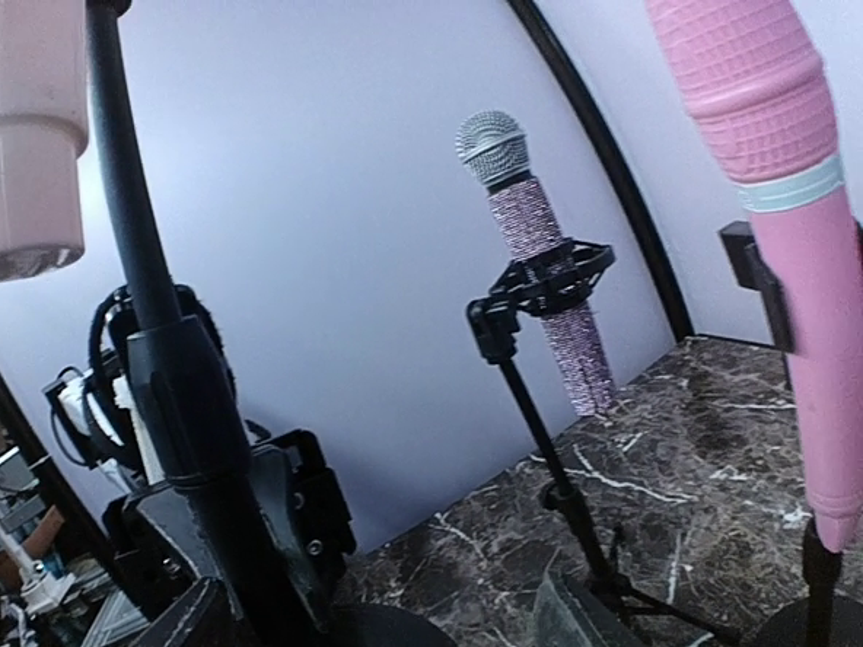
Question: In the camera image, which side of the glittery microphone at (x=491, y=142) is the gripper on: left or right?
Answer: left

Question: gripper right or left of the pale microphone at (x=744, y=61)?
Answer: left

Question: The glittery microphone at (x=491, y=142) doesn't move, so does the pale microphone at (x=744, y=61) have to travel farther from the camera or closer to the camera to get to it?
Answer: farther

Question: which vertical way in the frame should the gripper move to line up with the pale microphone at (x=744, y=61)?
Answer: up

